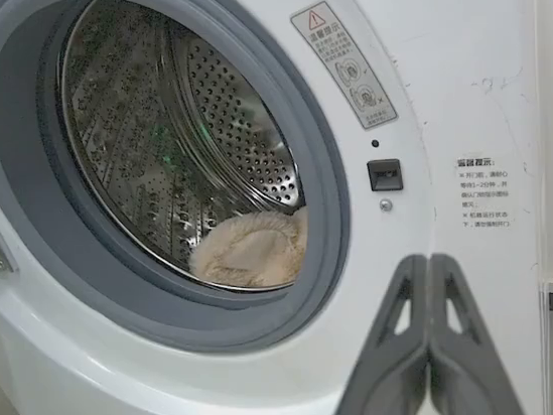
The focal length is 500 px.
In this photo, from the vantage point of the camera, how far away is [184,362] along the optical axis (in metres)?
0.525

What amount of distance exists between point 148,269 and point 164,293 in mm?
36

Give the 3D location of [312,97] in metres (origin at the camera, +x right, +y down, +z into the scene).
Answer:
(0.024, -0.073, 0.339)

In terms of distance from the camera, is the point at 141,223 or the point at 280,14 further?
the point at 141,223

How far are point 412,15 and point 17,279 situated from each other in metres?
0.485

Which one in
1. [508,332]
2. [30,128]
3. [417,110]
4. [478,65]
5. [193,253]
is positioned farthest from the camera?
[193,253]

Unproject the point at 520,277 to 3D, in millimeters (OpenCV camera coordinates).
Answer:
(156, 45, 294)

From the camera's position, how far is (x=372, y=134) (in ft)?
1.064

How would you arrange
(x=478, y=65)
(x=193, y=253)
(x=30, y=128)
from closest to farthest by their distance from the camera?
1. (x=478, y=65)
2. (x=30, y=128)
3. (x=193, y=253)

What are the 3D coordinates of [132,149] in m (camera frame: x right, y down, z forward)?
(-0.150, -0.062, 0.605)

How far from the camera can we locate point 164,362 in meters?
0.540

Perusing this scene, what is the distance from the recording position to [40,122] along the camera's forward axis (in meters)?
0.543

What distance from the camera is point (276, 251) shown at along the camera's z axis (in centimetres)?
57.8

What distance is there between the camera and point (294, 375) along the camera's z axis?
46.2 centimetres

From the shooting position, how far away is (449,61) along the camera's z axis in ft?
0.866

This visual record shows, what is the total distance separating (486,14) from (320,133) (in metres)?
0.134

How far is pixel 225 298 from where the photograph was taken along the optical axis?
1.830 ft

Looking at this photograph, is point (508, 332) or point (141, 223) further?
point (141, 223)

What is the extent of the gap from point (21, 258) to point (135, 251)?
0.101 metres

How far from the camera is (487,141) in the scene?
0.888 feet

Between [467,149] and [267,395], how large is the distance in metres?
0.328

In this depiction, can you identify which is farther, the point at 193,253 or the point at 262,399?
the point at 193,253

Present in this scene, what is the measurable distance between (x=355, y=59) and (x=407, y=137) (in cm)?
5.7
